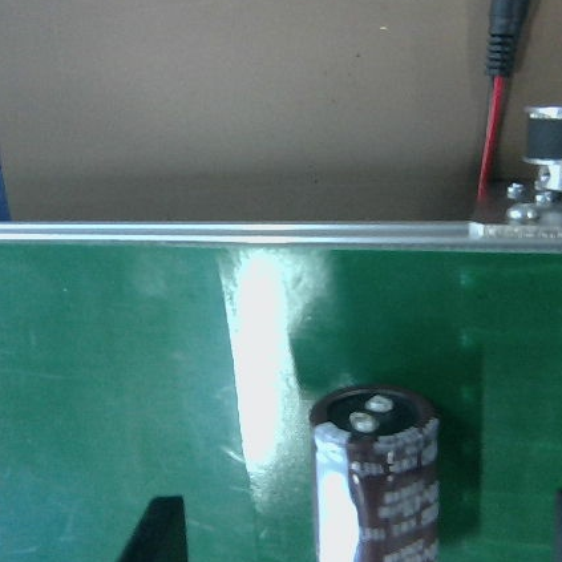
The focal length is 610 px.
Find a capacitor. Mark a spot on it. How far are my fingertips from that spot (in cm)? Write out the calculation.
Where the fingertips would meet: at (365, 507), depth ≈ 16.0 cm
Capacitor: at (376, 486), depth ≈ 13.7 cm
Ahead = object depth - fingertip depth = 13.7 - 16.0 = -2.3 cm
Right of the fingertips ≈ 0.1 cm
Down from the fingertips ≈ -1.3 cm
Straight-line distance = √(ahead² + right² + down²) = √((-2.3)² + 0.1² + (-1.3)²) = 2.6 cm
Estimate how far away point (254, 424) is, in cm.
17.1
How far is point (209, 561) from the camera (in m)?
0.190
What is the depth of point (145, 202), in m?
0.242
